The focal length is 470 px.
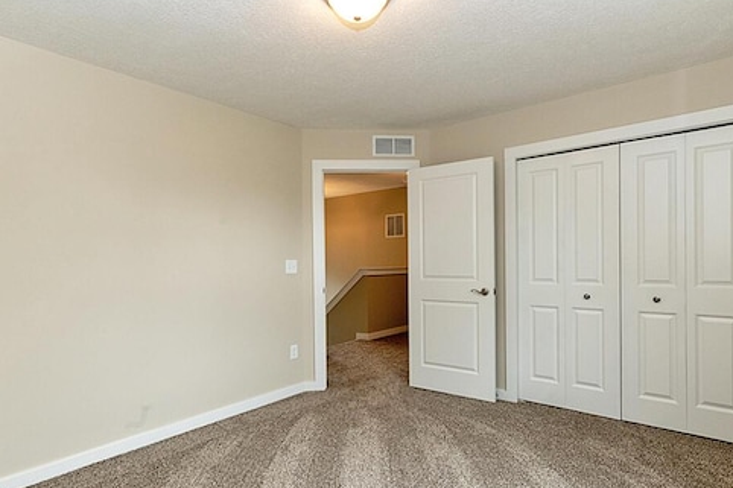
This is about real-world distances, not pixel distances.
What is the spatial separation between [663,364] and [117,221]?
11.6 ft

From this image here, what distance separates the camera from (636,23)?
7.85 ft

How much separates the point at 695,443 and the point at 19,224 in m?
3.97

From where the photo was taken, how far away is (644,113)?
3.16 metres

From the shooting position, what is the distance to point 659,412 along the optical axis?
312 centimetres

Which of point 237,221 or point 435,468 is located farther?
point 237,221

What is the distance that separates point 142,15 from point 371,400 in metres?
2.98

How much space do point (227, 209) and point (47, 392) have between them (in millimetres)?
1619

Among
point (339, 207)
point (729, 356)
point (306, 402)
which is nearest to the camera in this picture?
point (729, 356)

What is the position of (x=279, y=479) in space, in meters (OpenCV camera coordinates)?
(-0.45, 1.20, 2.32)

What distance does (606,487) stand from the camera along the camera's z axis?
2.28 meters

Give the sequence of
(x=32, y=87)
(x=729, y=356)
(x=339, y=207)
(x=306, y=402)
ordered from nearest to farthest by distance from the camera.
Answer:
(x=32, y=87) → (x=729, y=356) → (x=306, y=402) → (x=339, y=207)

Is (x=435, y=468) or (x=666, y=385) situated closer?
(x=435, y=468)

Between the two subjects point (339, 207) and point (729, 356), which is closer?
point (729, 356)

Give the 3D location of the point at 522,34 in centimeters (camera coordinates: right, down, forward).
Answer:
(78, -105, 246)

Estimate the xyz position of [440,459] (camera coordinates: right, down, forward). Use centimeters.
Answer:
(40, 120, 258)

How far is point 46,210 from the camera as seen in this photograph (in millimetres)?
2399

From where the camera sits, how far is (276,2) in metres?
2.07

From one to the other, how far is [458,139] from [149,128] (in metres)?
2.42

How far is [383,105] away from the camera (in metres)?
3.49

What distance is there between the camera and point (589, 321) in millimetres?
3425

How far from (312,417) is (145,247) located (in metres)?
1.63

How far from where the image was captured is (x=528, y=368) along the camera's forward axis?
370 centimetres
